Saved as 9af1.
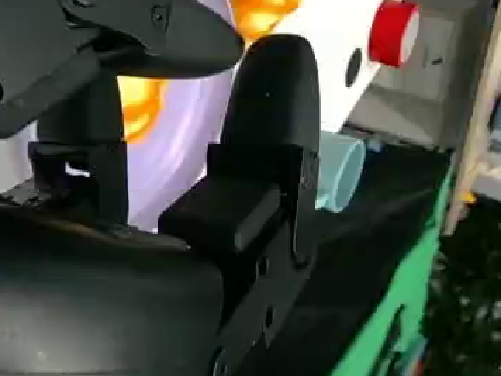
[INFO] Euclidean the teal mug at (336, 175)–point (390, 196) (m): 0.66
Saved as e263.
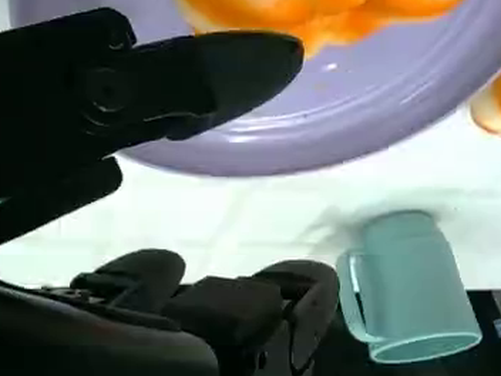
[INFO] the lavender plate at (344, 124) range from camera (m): 0.28
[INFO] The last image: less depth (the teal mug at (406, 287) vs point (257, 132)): point (257, 132)
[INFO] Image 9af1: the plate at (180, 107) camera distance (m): 0.41
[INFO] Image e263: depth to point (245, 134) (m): 0.28
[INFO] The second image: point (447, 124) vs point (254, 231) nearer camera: point (447, 124)
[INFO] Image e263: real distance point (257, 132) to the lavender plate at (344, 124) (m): 0.04
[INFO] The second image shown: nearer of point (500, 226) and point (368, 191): point (368, 191)
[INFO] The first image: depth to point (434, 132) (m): 2.21
